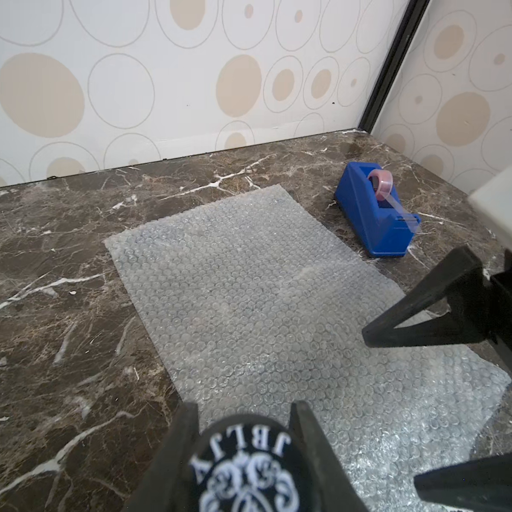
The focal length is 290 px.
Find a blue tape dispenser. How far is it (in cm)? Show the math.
Position in the image: (376, 217)
Opposite edges: (347, 164), (405, 253)
Apparent span = sqrt((405 - 347)**2 + (253 - 164)**2) = 106 px
Actual span ~ 16.2 cm
Distance from the camera = focal length * actual span / apparent span = 290 * 16.2 / 106 = 44.3 cm
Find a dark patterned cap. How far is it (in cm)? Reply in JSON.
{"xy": [246, 461], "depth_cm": 6.4}
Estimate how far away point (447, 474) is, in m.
0.122
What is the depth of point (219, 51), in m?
0.504
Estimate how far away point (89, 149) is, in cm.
48.4
